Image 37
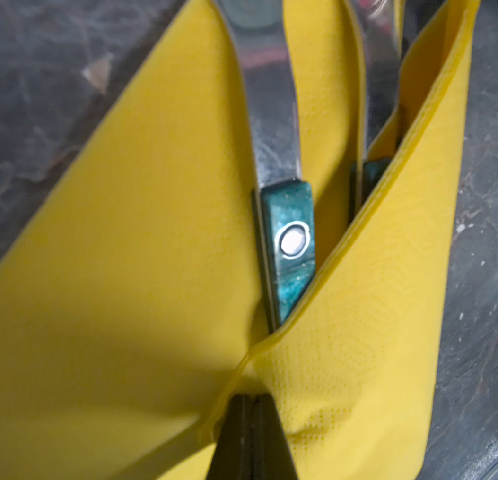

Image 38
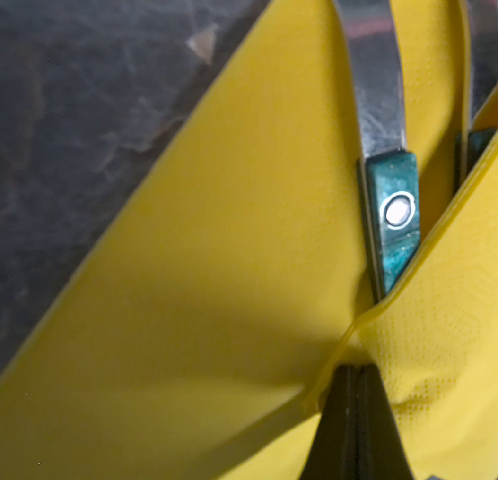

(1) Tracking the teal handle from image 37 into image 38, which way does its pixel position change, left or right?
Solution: right
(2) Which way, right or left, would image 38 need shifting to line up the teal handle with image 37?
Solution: left
